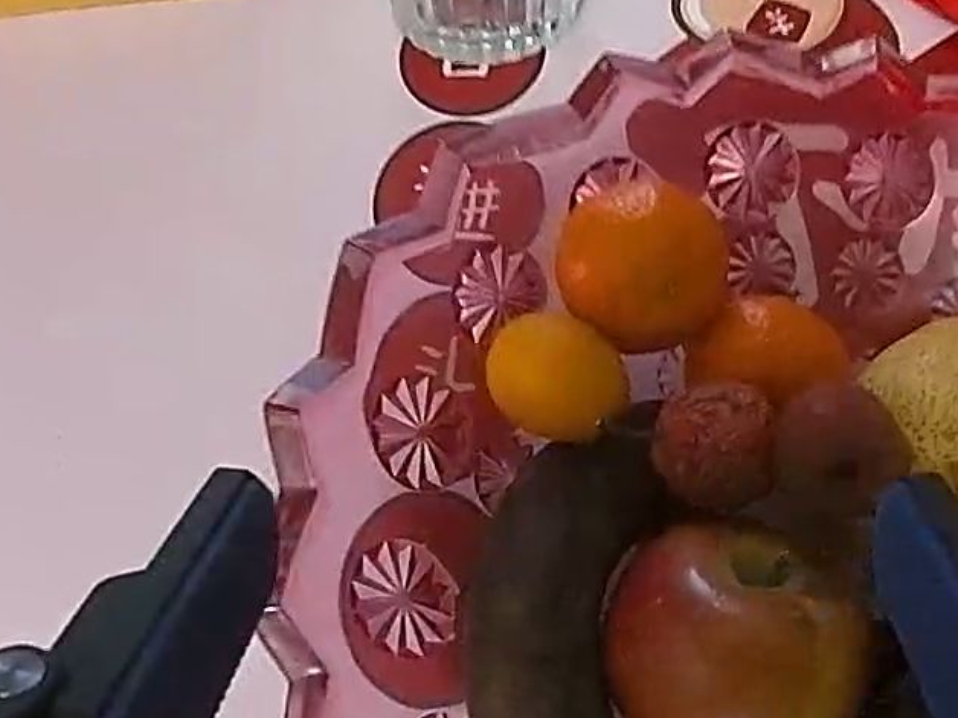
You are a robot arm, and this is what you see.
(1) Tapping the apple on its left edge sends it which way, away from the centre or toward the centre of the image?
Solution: away from the centre
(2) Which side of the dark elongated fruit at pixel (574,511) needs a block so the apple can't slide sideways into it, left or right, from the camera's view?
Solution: right
